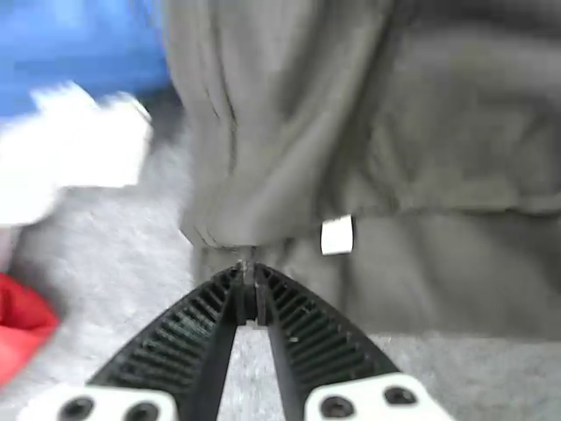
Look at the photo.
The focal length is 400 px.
Pixel 414,346 and pixel 56,15 differ in depth, and the closer of them is pixel 56,15.
Comparing pixel 111,348 with pixel 53,94, the object at greater depth is pixel 111,348.
From the camera's viewpoint, the farther of pixel 255,396 and pixel 318,338 is pixel 255,396.
